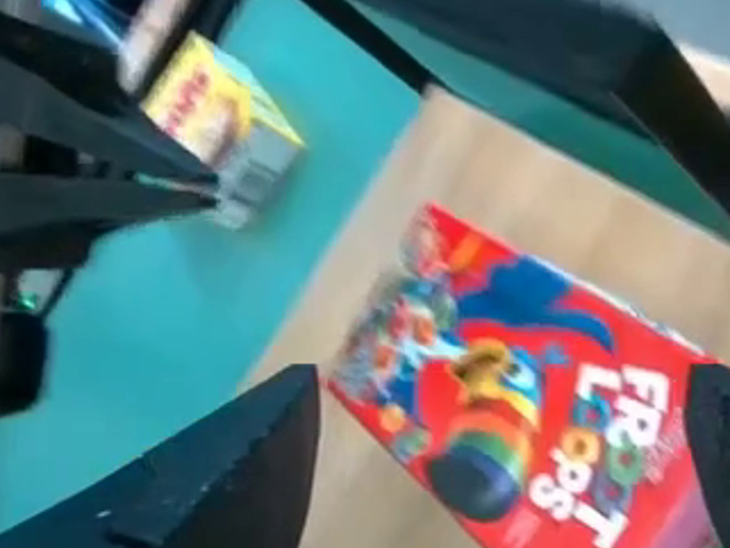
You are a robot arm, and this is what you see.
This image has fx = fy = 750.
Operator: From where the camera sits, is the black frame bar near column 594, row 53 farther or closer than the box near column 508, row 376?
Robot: Closer
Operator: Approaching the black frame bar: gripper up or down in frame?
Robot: Up
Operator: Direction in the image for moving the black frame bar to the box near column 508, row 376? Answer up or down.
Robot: Down
